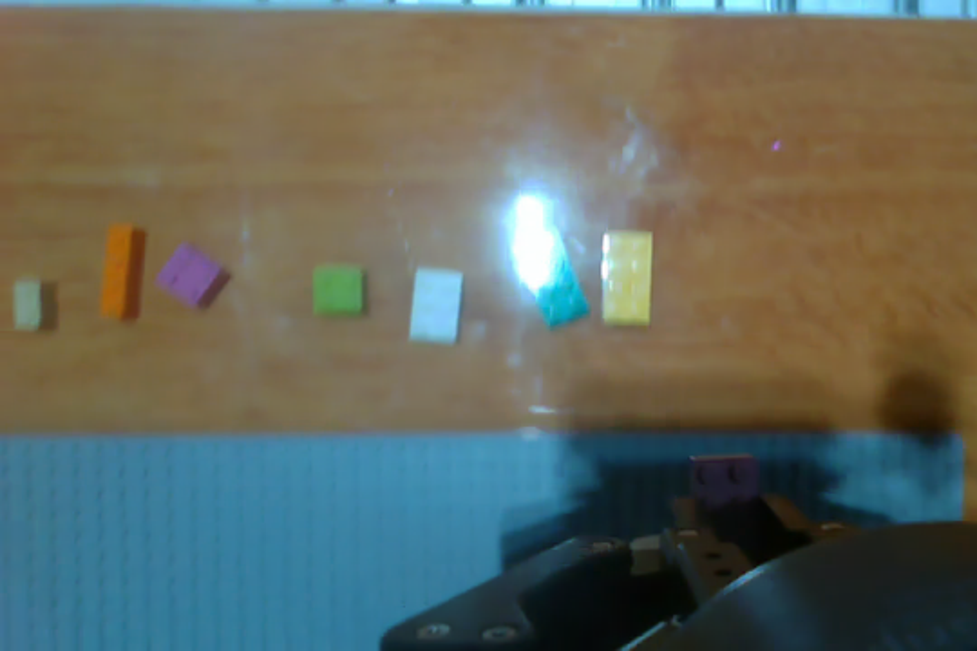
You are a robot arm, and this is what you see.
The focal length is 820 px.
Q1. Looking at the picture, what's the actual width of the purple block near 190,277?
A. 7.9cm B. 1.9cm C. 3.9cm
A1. B.

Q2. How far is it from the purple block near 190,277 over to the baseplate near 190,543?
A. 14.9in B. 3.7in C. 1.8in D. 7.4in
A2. B.

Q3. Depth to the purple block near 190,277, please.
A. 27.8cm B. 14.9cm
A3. A.

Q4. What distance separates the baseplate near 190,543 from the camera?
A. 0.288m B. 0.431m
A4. A.

